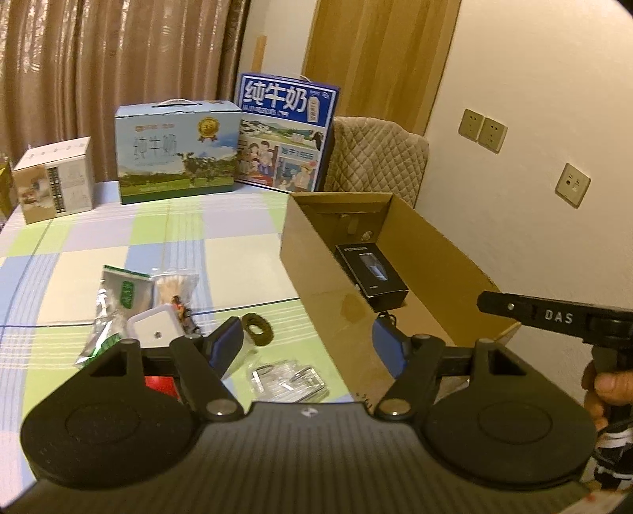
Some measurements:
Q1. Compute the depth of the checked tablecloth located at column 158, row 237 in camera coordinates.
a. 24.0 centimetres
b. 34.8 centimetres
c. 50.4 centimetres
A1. c

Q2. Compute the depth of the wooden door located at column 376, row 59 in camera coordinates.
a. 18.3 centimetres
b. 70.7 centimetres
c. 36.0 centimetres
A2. b

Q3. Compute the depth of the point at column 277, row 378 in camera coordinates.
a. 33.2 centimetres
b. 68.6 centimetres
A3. a

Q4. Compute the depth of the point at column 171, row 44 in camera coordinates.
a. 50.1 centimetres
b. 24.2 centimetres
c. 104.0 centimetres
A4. c

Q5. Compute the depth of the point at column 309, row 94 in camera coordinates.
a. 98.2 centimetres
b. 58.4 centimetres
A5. b

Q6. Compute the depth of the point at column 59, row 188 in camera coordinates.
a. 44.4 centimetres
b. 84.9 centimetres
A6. a

